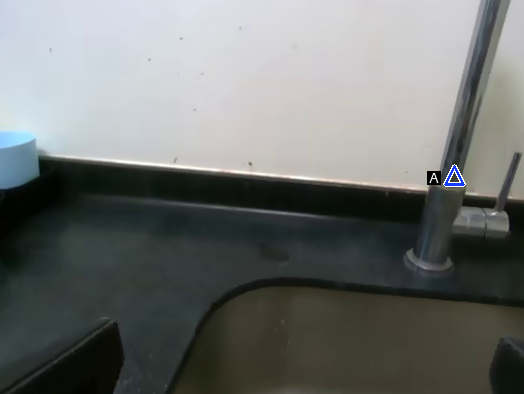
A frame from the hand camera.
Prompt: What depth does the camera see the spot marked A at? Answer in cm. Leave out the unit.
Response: 38.2

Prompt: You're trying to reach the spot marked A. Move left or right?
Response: right

